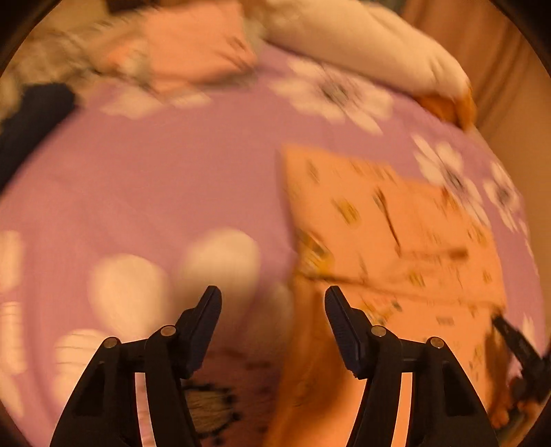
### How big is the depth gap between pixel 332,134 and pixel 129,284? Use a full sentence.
Along the depth axis, pixel 332,134 lies beyond pixel 129,284 by 14.7 centimeters.

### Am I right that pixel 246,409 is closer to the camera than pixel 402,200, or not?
Yes.

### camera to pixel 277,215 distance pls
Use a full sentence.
In this image, the depth of pixel 277,215 is roughly 18.2 centimeters.

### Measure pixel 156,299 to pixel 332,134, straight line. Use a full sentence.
The vector from pixel 156,299 to pixel 332,134 has a length of 29.0 centimeters.

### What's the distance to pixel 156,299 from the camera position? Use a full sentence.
The picture puts pixel 156,299 at a depth of 12.6 centimeters.

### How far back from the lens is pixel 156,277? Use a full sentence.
Seen from the camera, pixel 156,277 lies at a depth of 13.4 centimeters.

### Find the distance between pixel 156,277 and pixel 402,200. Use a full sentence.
Pixel 156,277 and pixel 402,200 sit about 26.3 centimeters from each other.

